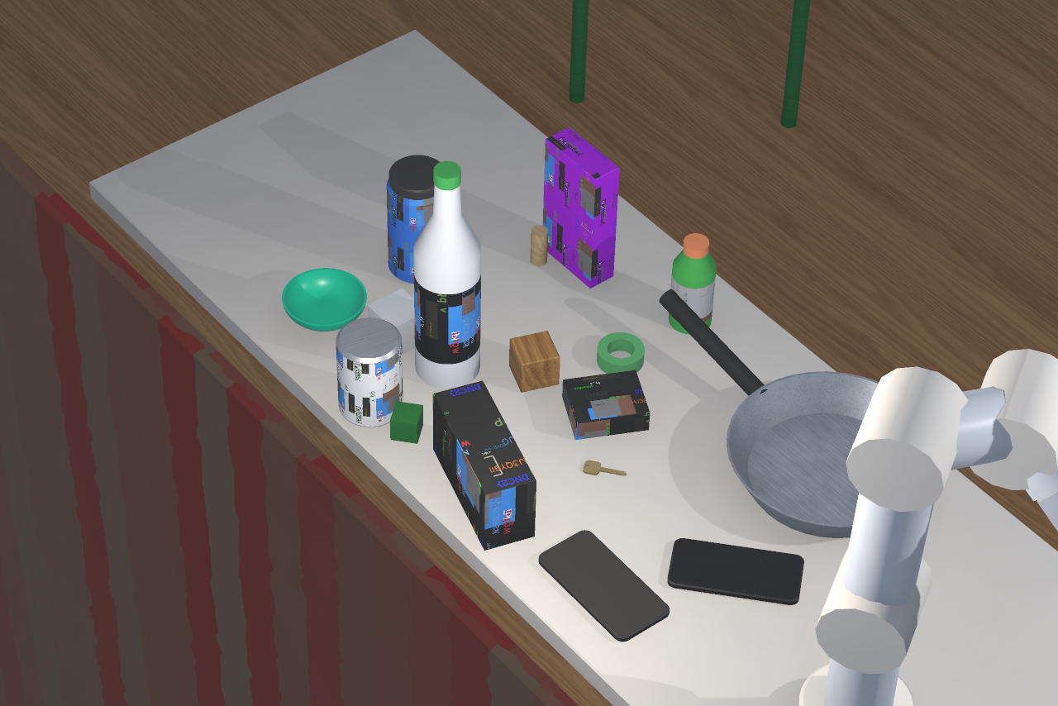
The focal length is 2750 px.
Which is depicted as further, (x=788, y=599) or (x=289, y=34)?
(x=289, y=34)

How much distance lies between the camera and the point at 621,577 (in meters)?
2.979

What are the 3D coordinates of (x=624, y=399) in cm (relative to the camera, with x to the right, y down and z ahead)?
(10.9, 5.3, 314.1)

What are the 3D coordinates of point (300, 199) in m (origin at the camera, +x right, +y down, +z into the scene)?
(-0.284, -0.191, 3.422)

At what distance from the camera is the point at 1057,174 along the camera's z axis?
4800 mm

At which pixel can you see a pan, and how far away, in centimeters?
(790, 436), 314.1 centimeters

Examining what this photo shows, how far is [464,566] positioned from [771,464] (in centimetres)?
110.0

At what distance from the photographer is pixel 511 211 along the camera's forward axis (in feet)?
11.201

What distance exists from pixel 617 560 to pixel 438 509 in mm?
212

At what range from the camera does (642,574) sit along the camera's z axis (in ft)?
9.819

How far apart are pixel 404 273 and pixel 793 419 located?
50.5cm

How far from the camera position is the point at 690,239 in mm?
3197

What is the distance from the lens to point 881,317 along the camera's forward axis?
4.531m

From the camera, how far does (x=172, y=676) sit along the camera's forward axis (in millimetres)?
2846

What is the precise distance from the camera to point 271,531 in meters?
2.443

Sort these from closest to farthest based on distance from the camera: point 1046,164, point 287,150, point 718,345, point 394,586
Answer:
point 394,586, point 718,345, point 287,150, point 1046,164

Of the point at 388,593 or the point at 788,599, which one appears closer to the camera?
the point at 388,593

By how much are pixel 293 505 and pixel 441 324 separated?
76.8cm
